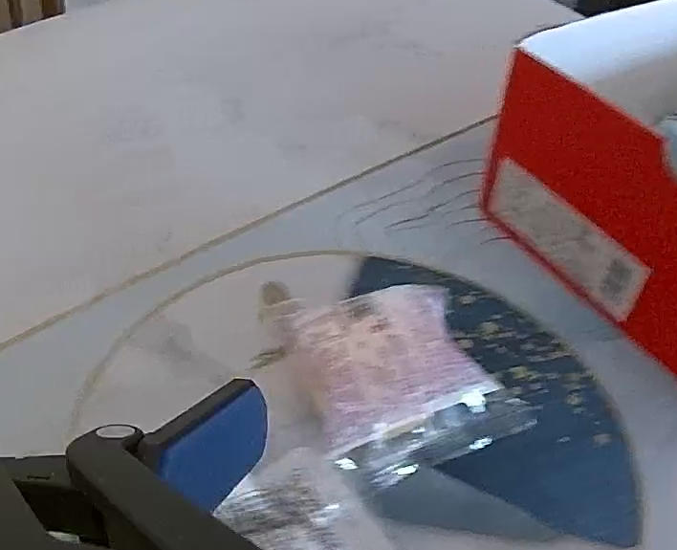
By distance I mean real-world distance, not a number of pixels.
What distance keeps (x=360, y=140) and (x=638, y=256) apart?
0.635 ft

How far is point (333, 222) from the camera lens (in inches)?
15.31

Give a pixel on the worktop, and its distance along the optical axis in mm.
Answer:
(76, 143), 425 mm

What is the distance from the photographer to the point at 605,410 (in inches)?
12.24

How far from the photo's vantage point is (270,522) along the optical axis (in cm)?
25.3

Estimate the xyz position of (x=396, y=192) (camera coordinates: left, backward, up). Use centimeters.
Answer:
(-3.3, -40.8, 4.7)

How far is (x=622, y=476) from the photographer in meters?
0.286

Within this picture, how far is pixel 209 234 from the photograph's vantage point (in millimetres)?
378

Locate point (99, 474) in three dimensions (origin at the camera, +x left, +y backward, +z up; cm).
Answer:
(3.2, -8.8, -2.6)

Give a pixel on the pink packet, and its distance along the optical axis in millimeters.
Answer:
(377,358), 276 millimeters

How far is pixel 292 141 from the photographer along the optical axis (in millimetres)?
437

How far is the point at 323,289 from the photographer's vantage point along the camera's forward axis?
35.6cm

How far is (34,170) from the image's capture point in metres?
0.405

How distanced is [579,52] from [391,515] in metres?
0.254

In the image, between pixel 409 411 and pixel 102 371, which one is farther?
pixel 102 371

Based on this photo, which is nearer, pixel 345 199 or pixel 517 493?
pixel 517 493

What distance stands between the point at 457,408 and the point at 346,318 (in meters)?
0.062

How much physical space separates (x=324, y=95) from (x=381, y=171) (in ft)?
0.282

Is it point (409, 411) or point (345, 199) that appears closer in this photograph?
point (409, 411)
